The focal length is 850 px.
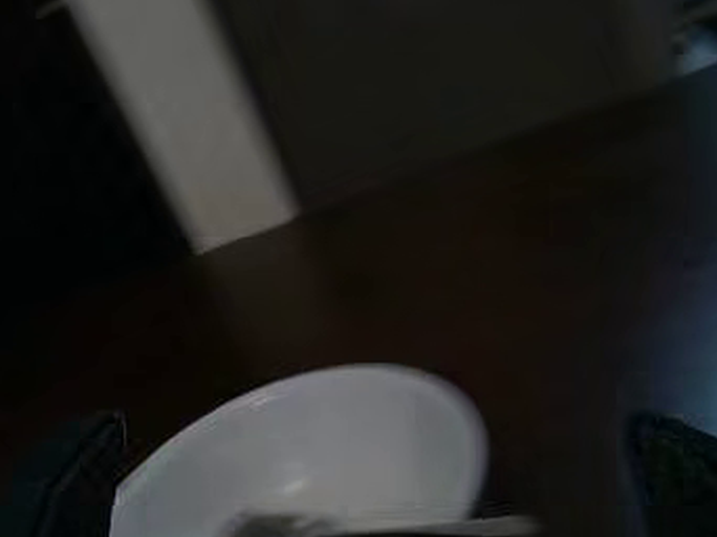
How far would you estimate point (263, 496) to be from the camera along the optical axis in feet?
1.102

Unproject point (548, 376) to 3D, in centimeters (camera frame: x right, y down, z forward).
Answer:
(7.8, 4.5, 35.7)

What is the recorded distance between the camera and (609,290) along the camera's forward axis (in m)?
0.401

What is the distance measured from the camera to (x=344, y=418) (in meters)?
0.337

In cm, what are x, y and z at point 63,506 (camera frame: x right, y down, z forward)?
(-2.9, 2.3, 7.9)

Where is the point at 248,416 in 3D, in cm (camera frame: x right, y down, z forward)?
(-4.6, 6.1, 34.6)

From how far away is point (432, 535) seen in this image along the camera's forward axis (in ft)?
0.786

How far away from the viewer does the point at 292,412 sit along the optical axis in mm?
345

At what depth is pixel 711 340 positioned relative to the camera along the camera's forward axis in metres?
0.340

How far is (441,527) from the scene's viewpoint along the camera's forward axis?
0.240m

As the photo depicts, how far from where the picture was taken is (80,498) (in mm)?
84

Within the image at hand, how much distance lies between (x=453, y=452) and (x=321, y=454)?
71mm

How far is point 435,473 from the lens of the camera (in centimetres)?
29.8
